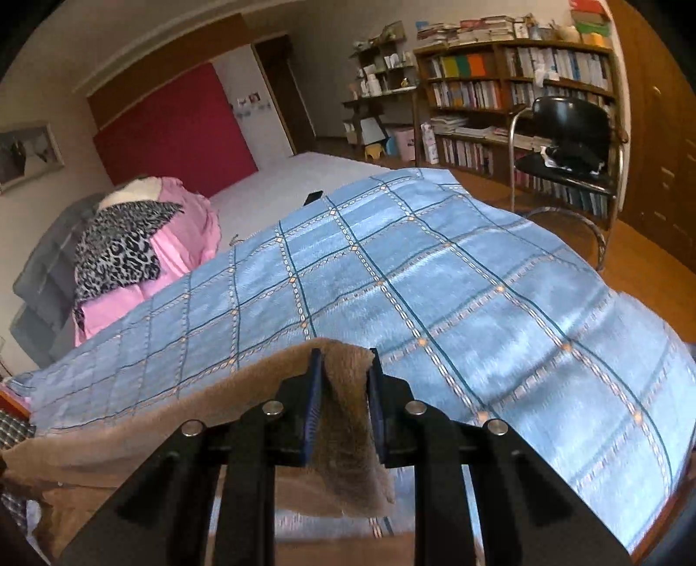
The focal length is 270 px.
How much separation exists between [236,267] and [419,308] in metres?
0.42

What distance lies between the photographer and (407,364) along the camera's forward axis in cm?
30.1

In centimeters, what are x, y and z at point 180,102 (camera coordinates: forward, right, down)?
(230.6, -208.0, -229.0)

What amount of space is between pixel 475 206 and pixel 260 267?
48.4cm

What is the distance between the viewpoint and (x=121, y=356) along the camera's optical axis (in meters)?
0.48

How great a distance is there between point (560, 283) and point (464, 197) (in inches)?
12.67

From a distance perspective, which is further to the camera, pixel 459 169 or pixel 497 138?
pixel 459 169

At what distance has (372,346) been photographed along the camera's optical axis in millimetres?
339

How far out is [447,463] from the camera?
51 millimetres

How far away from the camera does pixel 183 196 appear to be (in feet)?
5.73

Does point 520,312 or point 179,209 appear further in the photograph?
point 179,209

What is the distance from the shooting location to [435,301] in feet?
1.17

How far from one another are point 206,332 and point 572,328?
0.59m

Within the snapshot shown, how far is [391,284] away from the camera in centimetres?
41.2

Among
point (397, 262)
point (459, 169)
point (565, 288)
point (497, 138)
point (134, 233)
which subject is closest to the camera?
point (565, 288)

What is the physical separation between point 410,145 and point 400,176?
2291 millimetres

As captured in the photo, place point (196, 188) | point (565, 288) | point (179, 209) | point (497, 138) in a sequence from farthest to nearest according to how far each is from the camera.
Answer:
point (196, 188), point (497, 138), point (179, 209), point (565, 288)

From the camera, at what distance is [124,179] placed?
242.2 centimetres

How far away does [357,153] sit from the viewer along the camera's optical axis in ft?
11.01

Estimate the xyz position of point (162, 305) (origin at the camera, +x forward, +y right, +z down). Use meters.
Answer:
(0.559, -0.468, 0.055)

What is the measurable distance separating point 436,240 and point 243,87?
395.3cm

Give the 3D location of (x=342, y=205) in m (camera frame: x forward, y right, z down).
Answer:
(0.620, -0.012, -0.184)

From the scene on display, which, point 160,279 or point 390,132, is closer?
point 160,279
